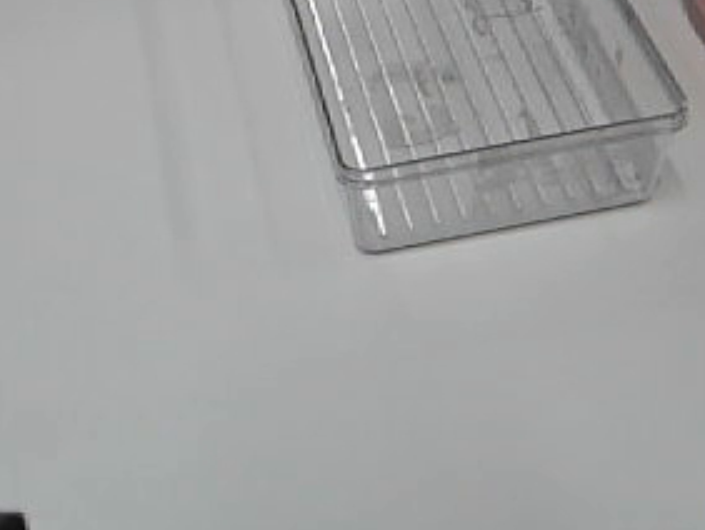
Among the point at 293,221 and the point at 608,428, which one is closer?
the point at 608,428

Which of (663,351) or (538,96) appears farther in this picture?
(538,96)

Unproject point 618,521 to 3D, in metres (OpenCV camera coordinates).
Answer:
(0.086, 0.083, 0.398)

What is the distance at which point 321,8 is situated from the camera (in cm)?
58.1

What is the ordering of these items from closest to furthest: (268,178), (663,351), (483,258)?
1. (663,351)
2. (483,258)
3. (268,178)

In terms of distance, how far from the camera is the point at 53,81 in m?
0.552

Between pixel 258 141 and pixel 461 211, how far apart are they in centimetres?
9.9

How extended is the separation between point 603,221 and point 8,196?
24.0cm

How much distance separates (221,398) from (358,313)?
61mm

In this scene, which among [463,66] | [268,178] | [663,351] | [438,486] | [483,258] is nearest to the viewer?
[438,486]

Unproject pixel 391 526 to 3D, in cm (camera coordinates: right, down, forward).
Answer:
(1.3, 8.5, 40.0)

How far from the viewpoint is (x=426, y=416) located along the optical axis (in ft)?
1.403

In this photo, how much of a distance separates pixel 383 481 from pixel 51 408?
12.1 cm

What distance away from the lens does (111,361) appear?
0.449 metres

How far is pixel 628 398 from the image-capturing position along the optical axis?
1.407 ft

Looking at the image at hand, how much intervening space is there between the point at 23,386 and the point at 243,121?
15.4cm

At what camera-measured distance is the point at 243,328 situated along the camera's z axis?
45.6 centimetres

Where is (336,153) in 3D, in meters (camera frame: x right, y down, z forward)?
(-0.006, -0.041, 0.452)

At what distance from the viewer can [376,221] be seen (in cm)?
47.5

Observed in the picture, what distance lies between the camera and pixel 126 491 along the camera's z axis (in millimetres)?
413

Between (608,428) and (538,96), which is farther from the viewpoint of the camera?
(538,96)

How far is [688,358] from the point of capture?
17.32 inches

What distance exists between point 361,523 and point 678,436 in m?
0.112
